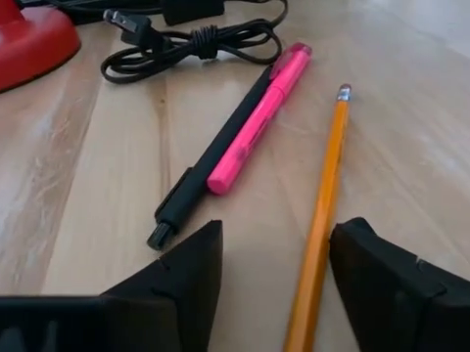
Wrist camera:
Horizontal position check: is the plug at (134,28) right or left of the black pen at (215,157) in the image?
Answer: left
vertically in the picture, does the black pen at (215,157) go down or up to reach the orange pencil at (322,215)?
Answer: down
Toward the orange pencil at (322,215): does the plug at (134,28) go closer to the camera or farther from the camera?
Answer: closer
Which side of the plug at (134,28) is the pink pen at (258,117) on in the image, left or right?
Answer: right
